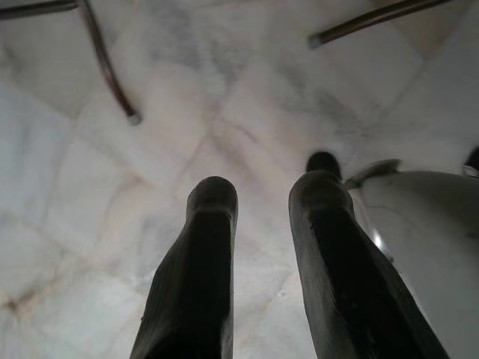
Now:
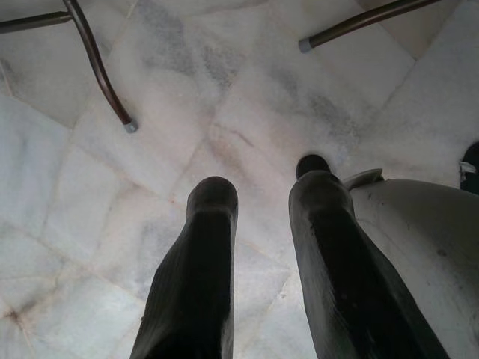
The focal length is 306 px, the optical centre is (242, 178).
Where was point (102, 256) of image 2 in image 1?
[102, 248]
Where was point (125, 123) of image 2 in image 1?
[129, 115]
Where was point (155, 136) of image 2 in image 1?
[159, 129]
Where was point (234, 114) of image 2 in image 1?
[240, 110]
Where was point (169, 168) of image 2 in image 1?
[172, 162]
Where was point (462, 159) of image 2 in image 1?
[466, 163]
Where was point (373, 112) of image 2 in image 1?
[381, 112]
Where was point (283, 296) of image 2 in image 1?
[283, 294]
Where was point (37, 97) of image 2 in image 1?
[40, 86]
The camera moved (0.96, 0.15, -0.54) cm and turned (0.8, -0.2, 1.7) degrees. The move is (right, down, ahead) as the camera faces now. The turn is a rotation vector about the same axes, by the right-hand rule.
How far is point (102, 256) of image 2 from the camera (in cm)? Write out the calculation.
Same point in image 1: (102, 248)
Lens distortion: small
Without the rotation = (102, 248) rotated by (-0.8, 0.2, -1.7) degrees = (105, 257)
Shift in x = 105 − 102 = 3 px, too small to triangulate
Estimated depth ≈ 66.0 cm
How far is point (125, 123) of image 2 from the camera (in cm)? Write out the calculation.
Same point in image 1: (129, 115)
Lens distortion: small
Without the rotation = (129, 115) rotated by (-0.8, 0.2, -1.7) degrees = (129, 123)
Shift in x = 129 − 125 = 4 px, too small to triangulate
Estimated depth ≈ 58.8 cm
